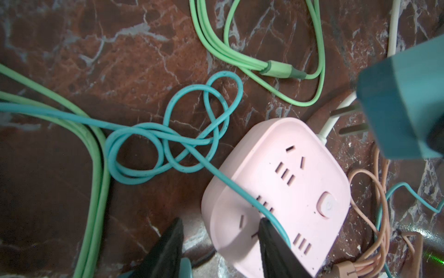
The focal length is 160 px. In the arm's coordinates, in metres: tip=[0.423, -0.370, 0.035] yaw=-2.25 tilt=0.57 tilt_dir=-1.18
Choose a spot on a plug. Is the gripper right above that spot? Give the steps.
Plug: pixel (404, 103)
Spot straight below the gripper: (219, 228)
Offset right in the picture ~ 0.060 m
Offset up in the picture ~ 0.063 m
Picture right, in the arm's axes = (cos(yaw), sin(yaw)) = (cos(-2.25), sin(-2.25)) = (-0.628, -0.778)
Picture up, in the arm's axes = (-sin(yaw), cos(yaw)) = (0.778, -0.628)
Move = offset right * picture right + offset up * picture up = 0.060 * (-0.628, -0.778) + 0.063 * (0.778, -0.628) = (0.011, -0.086) m
New position = tip + move = (0.423, -0.370) + (0.011, -0.086) = (0.434, -0.456) m
Distance to move = sqrt(0.011**2 + (-0.086)**2) = 0.087 m
Lined up (within 0.02 m)? 0.087 >= 0.02, so no
